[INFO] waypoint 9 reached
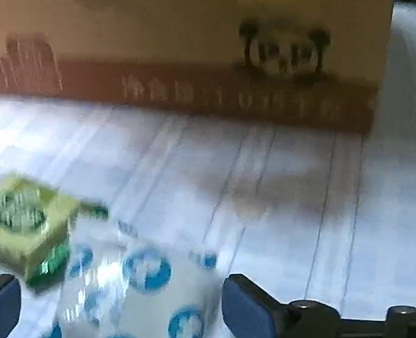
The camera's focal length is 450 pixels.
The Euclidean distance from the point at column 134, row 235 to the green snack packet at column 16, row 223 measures 2.3 inches.
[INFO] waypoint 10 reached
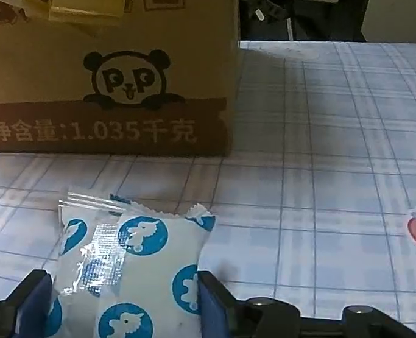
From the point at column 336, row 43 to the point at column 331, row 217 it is 10.7 inches.
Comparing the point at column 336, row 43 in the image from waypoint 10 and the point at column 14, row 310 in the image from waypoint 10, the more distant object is the point at column 336, row 43 in the image from waypoint 10.
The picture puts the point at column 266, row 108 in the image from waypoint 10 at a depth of 12.0 inches.
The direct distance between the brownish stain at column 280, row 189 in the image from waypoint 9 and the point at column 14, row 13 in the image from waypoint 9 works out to 7.1 inches.
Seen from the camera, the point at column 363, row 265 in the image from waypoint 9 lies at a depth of 7.1 inches.
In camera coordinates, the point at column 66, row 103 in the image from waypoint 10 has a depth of 9.4 inches.
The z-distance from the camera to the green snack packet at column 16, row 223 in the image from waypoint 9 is 7.2 inches.
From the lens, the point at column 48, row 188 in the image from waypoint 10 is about 9.1 inches away.
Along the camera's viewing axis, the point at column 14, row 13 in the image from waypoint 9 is 9.4 inches out.
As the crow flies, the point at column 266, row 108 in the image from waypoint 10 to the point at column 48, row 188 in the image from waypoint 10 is 6.0 inches.
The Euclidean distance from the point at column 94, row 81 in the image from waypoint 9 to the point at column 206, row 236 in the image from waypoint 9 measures 4.9 inches.
